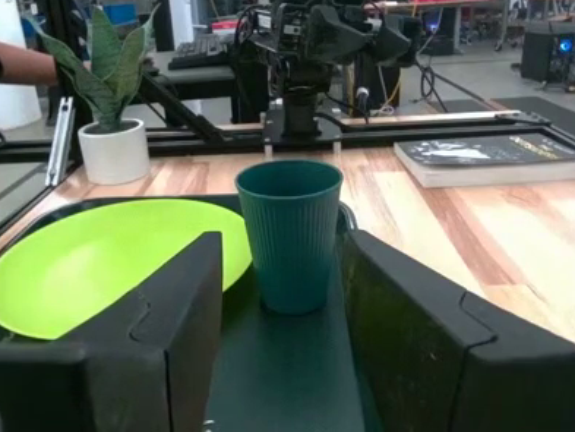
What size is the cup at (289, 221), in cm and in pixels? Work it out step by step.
Actual span ≈ 12.4 cm
Edge pixels: (289, 160), (289, 314)
Apparent span = 314 - 160 = 154 px
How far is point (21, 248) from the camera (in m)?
0.468
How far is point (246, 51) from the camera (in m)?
0.942
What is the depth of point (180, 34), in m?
2.046
